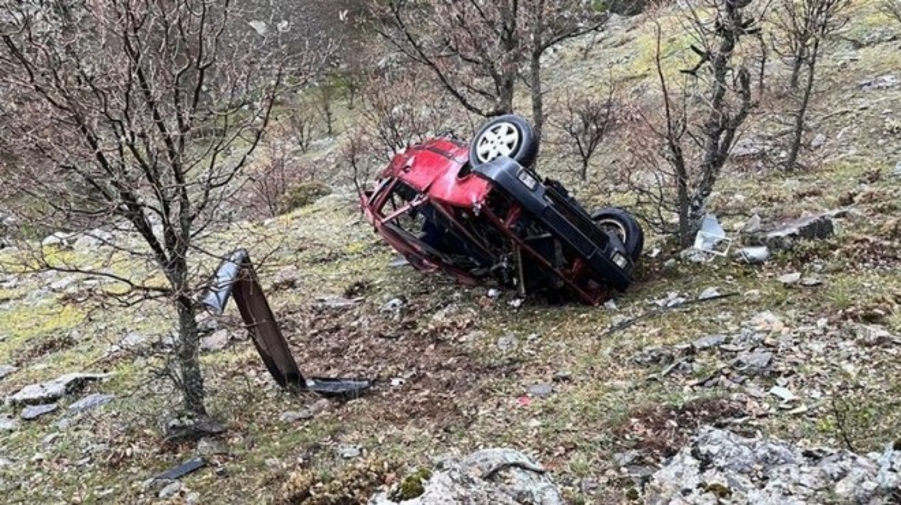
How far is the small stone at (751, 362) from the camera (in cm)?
571.1
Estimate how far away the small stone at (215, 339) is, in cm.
896.1
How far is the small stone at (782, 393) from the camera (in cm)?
521.9
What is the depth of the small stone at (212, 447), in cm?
587.5
